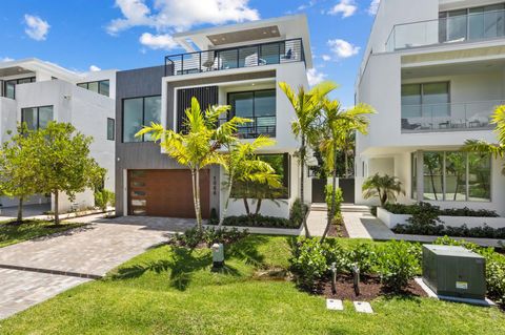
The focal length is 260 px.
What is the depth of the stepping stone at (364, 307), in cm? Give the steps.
Edge pixels: (354, 306), (372, 308)
Actual size ≈ 34.3 cm
Apparent size = sqrt((372 - 354)^2 + (308 - 306)^2) = 18 px
Depth = focal length * actual size / apparent size = 260 * 34.3 / 18 = 495.4 cm
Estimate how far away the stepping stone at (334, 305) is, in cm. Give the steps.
Edge pixels: (325, 304), (342, 304)
Actual size ≈ 32.7 cm
Apparent size = 342 - 325 = 17 px
Depth = focal length * actual size / apparent size = 260 * 32.7 / 17 = 500.1 cm
